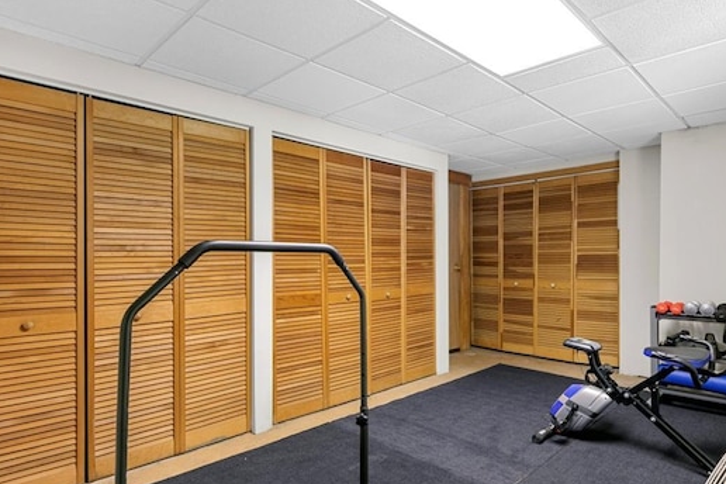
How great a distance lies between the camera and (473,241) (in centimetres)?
665

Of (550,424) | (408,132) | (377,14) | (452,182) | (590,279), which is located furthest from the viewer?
(452,182)

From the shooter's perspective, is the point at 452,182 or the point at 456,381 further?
the point at 452,182

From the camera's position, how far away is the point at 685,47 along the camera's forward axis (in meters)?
2.51

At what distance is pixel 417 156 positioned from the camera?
16.3ft

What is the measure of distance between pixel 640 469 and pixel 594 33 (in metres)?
2.73

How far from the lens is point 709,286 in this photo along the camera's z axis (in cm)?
398

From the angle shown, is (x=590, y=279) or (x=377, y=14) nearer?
(x=377, y=14)

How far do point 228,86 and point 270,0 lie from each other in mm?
1230

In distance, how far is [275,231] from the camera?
371 cm

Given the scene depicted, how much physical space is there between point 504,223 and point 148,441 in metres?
5.08

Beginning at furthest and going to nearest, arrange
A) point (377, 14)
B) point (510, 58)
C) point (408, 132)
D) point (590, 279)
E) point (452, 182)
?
point (452, 182), point (590, 279), point (408, 132), point (510, 58), point (377, 14)

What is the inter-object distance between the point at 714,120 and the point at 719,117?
0.25 ft

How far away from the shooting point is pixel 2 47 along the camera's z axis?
2580 millimetres

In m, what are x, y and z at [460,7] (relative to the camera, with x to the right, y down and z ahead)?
(0.51, -1.19, 2.22)

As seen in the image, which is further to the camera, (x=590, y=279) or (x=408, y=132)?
(x=590, y=279)

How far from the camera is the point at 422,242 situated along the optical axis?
5053 mm

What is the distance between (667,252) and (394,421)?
10.8 feet

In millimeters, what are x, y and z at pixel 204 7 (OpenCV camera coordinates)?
(-796, -1186, 2306)

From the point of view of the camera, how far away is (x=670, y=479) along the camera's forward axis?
249cm

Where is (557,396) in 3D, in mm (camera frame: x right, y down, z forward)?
(1973, 1558, 4139)

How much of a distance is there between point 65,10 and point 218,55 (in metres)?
0.77

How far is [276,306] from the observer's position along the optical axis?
3.70 meters
